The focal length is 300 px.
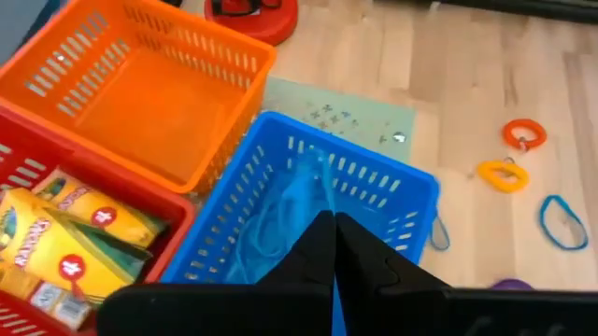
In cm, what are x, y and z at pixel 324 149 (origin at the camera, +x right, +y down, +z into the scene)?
(1.4, -1.3, 18.9)

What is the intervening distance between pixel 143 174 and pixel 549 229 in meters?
0.449

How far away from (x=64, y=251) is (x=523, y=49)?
24.10 inches

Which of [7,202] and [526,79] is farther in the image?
[526,79]

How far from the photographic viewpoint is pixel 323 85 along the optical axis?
17.26 inches

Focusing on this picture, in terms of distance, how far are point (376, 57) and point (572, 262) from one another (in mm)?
365

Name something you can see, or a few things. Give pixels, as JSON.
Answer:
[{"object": "blue basket", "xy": [374, 188]}]

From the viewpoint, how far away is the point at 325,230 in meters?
0.088

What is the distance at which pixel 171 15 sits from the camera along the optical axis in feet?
0.750

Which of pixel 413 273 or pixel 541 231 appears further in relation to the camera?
pixel 541 231

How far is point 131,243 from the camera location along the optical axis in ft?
0.586

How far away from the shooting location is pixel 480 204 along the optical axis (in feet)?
1.247

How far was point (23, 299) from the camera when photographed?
0.578ft

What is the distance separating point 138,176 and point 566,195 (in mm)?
486

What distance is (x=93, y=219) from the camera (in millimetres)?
182

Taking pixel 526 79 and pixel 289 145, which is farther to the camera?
pixel 526 79

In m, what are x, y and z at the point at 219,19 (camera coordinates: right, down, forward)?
(-0.122, -0.225, 0.445)

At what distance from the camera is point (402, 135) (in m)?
0.413
